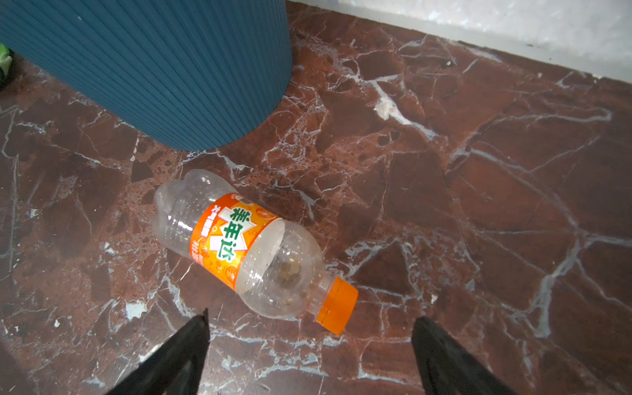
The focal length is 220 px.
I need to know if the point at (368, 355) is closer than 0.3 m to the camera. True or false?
true
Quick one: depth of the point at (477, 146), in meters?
I'd estimate 0.199 m.
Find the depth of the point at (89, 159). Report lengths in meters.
Approximately 0.256 m.
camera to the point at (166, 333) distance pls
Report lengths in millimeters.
The point at (166, 333) sits about 188 mm away.
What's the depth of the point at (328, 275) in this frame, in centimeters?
14.3 cm.
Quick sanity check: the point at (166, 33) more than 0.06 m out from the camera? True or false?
true
